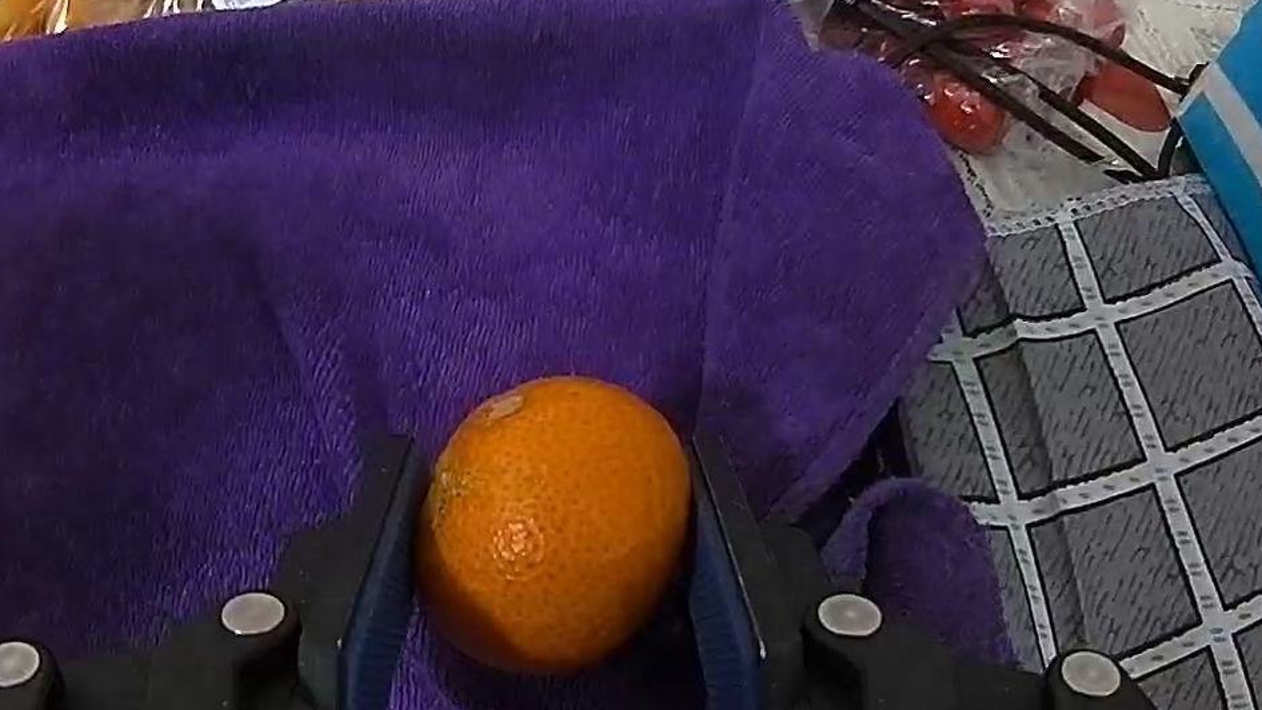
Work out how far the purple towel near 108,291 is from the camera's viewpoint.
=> 17.9cm
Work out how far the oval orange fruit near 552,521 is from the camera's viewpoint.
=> 9.3cm
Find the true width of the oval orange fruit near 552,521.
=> 3.2cm
